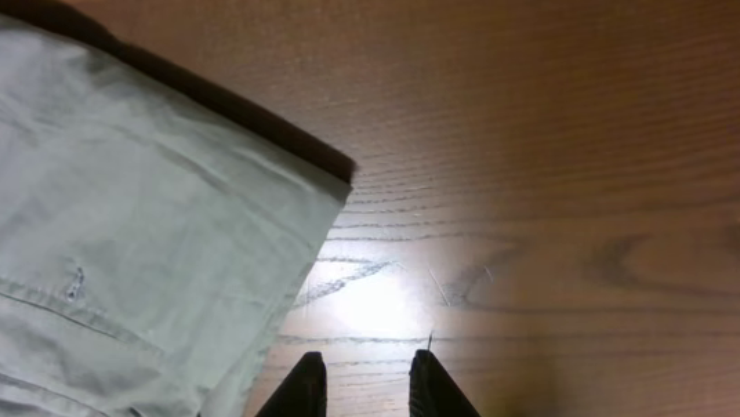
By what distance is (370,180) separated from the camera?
0.27 meters

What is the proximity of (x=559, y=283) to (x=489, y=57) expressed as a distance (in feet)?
0.49

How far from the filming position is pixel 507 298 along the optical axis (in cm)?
29.7

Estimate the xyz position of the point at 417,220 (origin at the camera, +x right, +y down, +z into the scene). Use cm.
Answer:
(3.0, 0.8, 28.1)

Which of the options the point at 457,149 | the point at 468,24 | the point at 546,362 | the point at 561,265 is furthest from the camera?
the point at 546,362

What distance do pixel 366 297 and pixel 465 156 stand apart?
0.375 ft

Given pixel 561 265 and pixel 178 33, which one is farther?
pixel 561 265

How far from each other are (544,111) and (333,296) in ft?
0.58

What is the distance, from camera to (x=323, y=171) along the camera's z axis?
0.27m

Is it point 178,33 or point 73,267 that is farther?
point 73,267

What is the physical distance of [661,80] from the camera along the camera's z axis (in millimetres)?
245

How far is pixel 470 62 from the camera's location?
24.8cm

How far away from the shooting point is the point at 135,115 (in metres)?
0.25

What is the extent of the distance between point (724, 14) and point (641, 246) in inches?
5.23

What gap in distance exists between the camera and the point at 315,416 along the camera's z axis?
76 mm

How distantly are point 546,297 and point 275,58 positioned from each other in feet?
0.74

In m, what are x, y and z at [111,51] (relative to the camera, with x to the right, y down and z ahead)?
(-0.147, -0.089, 0.255)

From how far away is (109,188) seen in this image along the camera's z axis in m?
0.27

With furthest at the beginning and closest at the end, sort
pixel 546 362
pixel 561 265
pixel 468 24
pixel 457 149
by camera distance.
pixel 546 362 → pixel 561 265 → pixel 457 149 → pixel 468 24

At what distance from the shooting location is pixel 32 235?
0.938 ft

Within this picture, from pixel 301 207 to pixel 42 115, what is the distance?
158 mm

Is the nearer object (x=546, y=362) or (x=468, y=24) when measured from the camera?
(x=468, y=24)

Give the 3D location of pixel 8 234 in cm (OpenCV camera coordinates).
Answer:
(-23.4, 1.7, 28.6)
